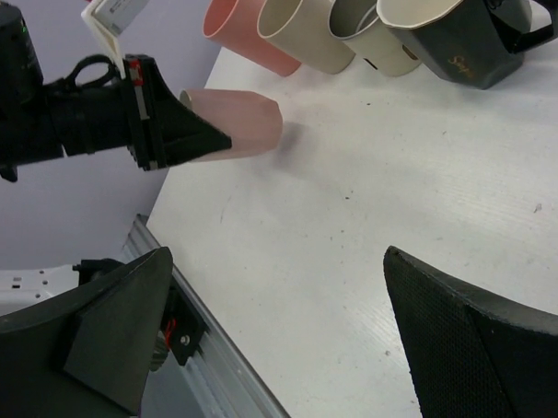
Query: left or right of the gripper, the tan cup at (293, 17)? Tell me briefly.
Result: Right, I think.
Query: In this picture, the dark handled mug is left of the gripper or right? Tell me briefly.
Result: Right, no doubt.
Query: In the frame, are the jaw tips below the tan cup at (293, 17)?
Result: Yes.
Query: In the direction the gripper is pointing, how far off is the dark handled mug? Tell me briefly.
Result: Approximately 15.0 cm.
